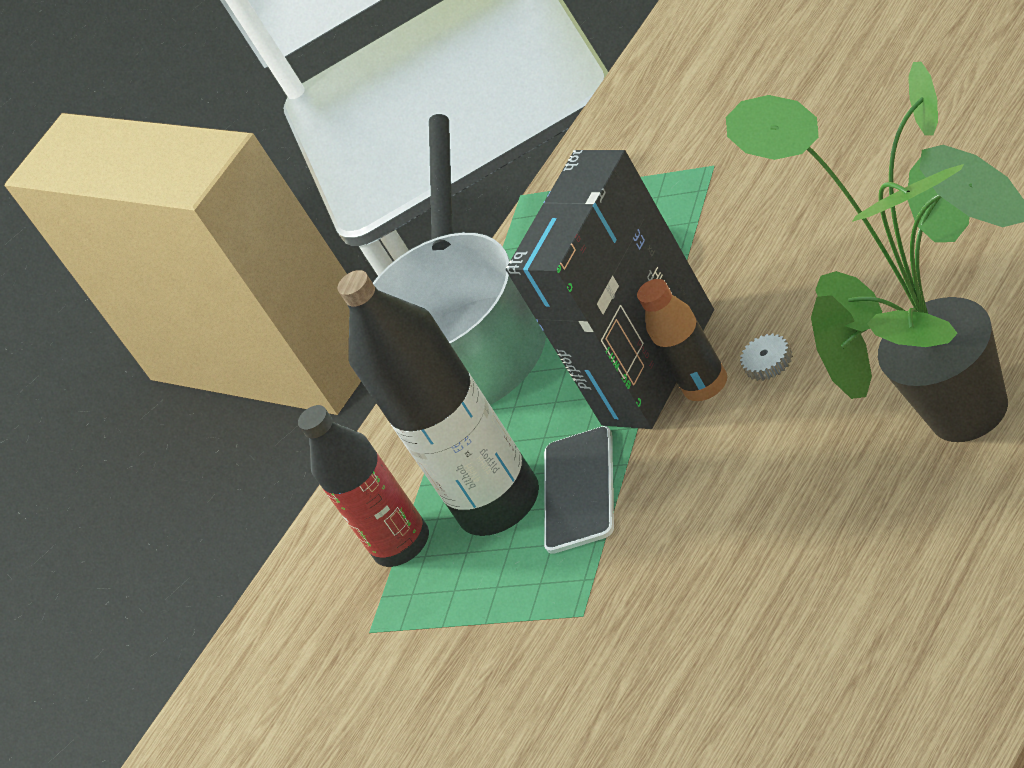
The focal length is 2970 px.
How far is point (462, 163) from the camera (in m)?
4.143
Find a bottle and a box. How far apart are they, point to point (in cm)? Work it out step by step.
Bottle: at (363, 489), depth ≈ 281.2 cm
Box: at (601, 282), depth ≈ 277.3 cm
Gap in the image plane ≈ 29.6 cm
Depth gap = 281.2 - 277.3 = 3.9 cm
Total distance = sqrt(gap in the image plane^2 + depth gap^2) = sqrt(29.6^2 + 3.9^2) = 29.9 cm
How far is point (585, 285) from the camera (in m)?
2.752
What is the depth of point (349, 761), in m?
2.728
